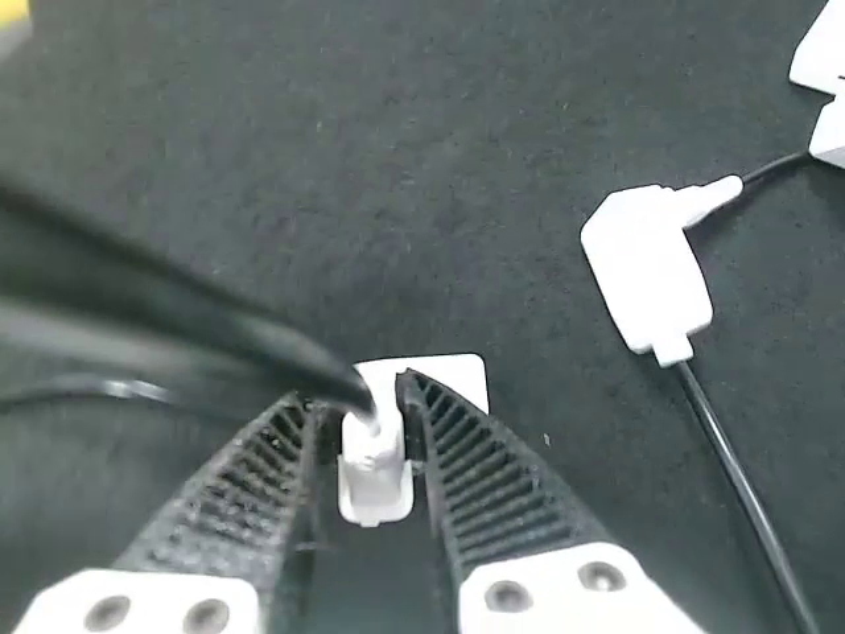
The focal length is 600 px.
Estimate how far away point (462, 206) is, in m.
0.230
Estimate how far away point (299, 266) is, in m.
0.224
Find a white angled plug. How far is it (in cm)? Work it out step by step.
Position in the image: (643, 263)
Edge pixels: (629, 347), (667, 188)
Span in pixels = sqrt((667 - 629)^2 + (347 - 188)^2) = 163 px
Real span: about 5.4 cm
Depth = focal length * real span / span in pixels = 600 * 5.4 / 163 = 19.9 cm
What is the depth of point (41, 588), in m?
0.186
